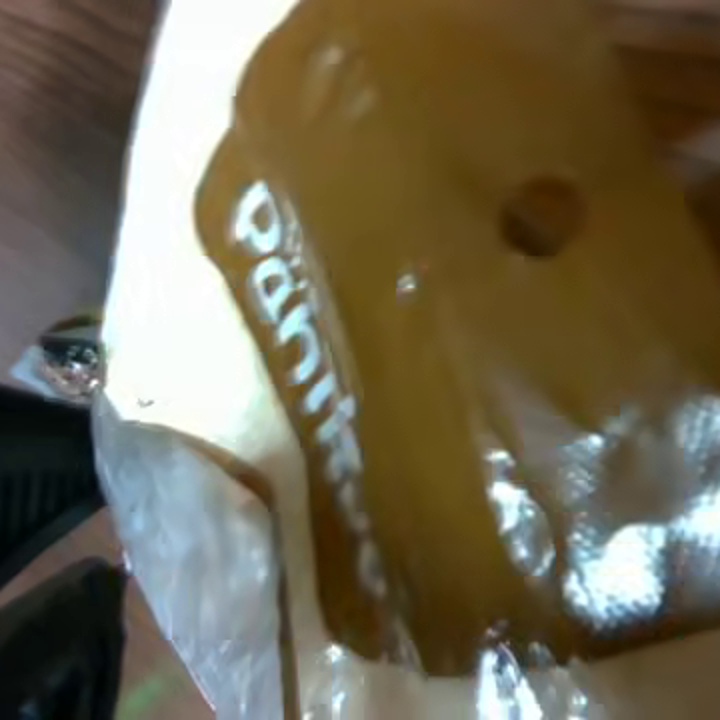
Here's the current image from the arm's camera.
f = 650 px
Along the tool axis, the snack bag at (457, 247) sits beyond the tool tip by 41 mm.
